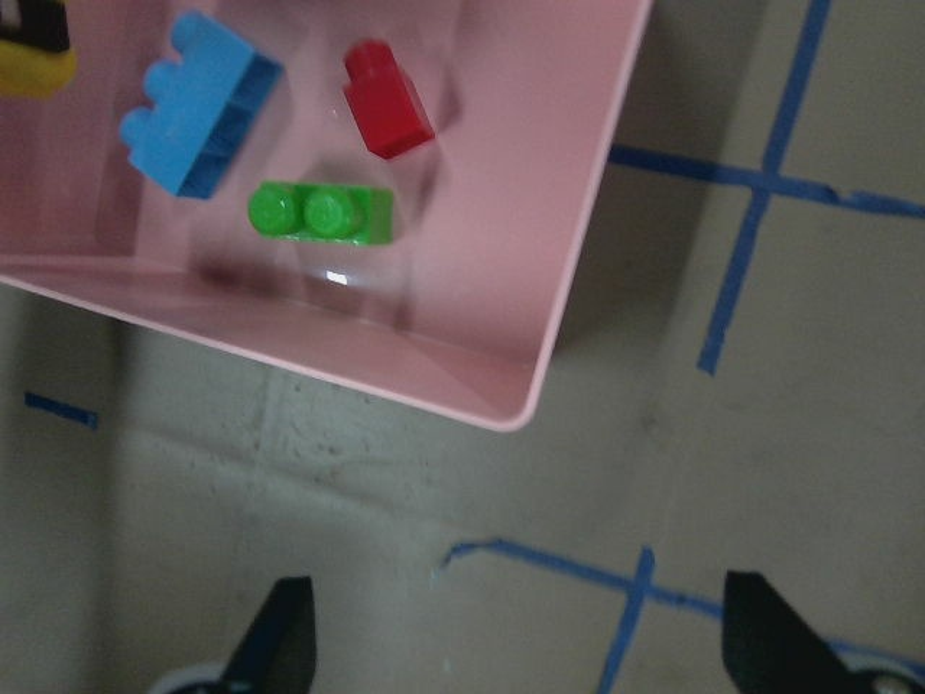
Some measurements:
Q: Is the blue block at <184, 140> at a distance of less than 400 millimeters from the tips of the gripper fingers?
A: Yes.
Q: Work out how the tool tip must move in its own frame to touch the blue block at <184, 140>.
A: Left 171 millimeters, up 149 millimeters, forward 236 millimeters.
